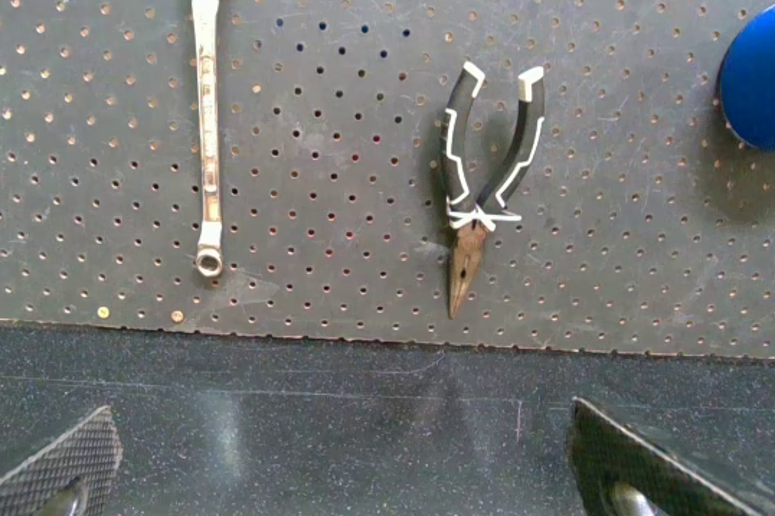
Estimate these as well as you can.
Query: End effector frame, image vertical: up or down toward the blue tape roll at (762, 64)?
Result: Up.
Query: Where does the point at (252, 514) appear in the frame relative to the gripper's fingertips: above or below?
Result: Below.
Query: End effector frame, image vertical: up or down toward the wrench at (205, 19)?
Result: Up.
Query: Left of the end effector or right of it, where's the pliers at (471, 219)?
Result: Right.
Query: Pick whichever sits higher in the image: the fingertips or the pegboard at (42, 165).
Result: The pegboard at (42, 165).
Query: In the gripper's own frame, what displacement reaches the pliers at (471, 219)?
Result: Right: 72 millimeters, then down: 32 millimeters, then forward: 200 millimeters.
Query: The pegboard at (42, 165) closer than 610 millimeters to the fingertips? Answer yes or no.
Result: Yes.
